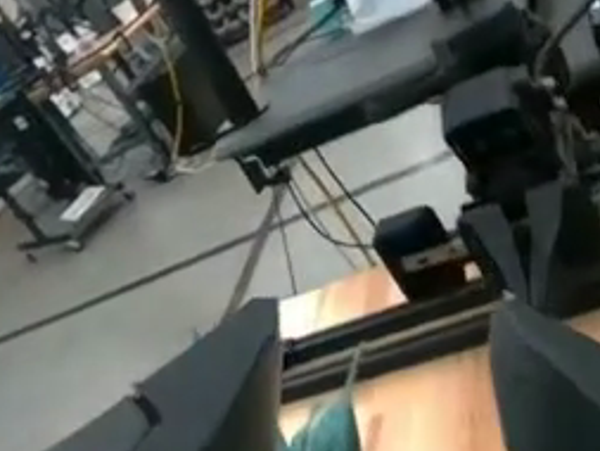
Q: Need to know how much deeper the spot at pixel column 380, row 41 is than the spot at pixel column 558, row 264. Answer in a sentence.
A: The distance from the camera to the spot at pixel column 380, row 41 exceeds that to the spot at pixel column 558, row 264 by 608 mm.
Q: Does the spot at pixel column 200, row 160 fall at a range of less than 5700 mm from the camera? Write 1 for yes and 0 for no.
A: 1
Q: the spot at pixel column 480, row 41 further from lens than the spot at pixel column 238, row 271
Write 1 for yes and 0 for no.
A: 0
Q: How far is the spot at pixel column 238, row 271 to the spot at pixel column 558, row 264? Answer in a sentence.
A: The direct distance between the spot at pixel column 238, row 271 and the spot at pixel column 558, row 264 works out to 2785 mm.
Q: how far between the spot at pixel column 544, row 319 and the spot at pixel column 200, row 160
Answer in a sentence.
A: Taking depth into account, the spot at pixel column 544, row 319 and the spot at pixel column 200, row 160 are 4436 mm apart.
